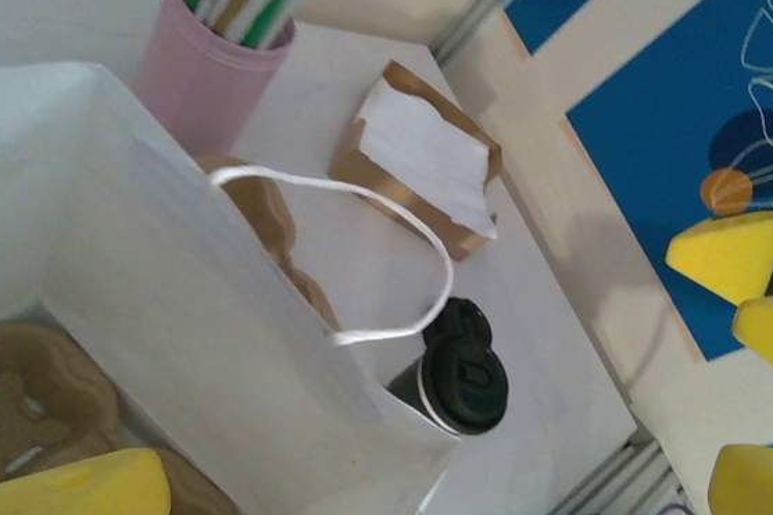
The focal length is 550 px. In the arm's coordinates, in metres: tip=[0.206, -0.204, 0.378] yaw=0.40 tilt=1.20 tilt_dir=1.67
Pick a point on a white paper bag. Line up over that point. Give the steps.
White paper bag: pixel (111, 236)
Spot straight below the gripper: below the image
Offset right in the image: about -0.063 m
Offset up in the image: about 0.148 m
Image right, in the arm's axes = (cos(yaw), sin(yaw)) = (cos(0.40), sin(0.40)) = (0.921, 0.389)
Image up, in the arm's axes = (-sin(yaw), cos(yaw)) = (-0.389, 0.921)
Move = offset right * image right + offset up * image up = -0.063 * (0.921, 0.389) + 0.148 * (-0.389, 0.921) = (-0.116, 0.112) m
Target = tip + move = (0.206, -0.204) + (-0.116, 0.112) = (0.090, -0.092) m
Length of the move = sqrt((-0.116)^2 + 0.112^2) = 0.161 m
Already lined up (within 0.02 m)? 0.161 >= 0.02, so no
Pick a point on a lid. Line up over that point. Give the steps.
Lid: pixel (462, 375)
Spot straight below the gripper: below the image
Offset right in the image: about 0.210 m
Offset up in the image: about 0.177 m
Image right, in the arm's axes = (cos(yaw), sin(yaw)) = (cos(0.40), sin(0.40)) = (0.921, 0.389)
Image up, in the arm's axes = (-sin(yaw), cos(yaw)) = (-0.389, 0.921)
Move = offset right * image right + offset up * image up = 0.210 * (0.921, 0.389) + 0.177 * (-0.389, 0.921) = (0.125, 0.245) m
Target = tip + move = (0.206, -0.204) + (0.125, 0.245) = (0.331, 0.041) m
Length of the move = sqrt(0.125^2 + 0.245^2) = 0.275 m
Already lined up (within 0.02 m)? 0.275 >= 0.02, so no
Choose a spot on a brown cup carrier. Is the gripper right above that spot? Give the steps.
Brown cup carrier: pixel (49, 400)
Spot straight below the gripper: below the image
Offset right in the image: about -0.059 m
Offset up in the image: about 0.120 m
Image right, in the arm's axes = (cos(yaw), sin(yaw)) = (cos(0.40), sin(0.40)) = (0.921, 0.389)
Image up, in the arm's axes = (-sin(yaw), cos(yaw)) = (-0.389, 0.921)
Move = offset right * image right + offset up * image up = -0.059 * (0.921, 0.389) + 0.120 * (-0.389, 0.921) = (-0.101, 0.088) m
Target = tip + move = (0.206, -0.204) + (-0.101, 0.088) = (0.105, -0.116) m
Length of the move = sqrt((-0.101)^2 + 0.088^2) = 0.134 m
Lined up (within 0.02 m)? 0.134 >= 0.02, so no
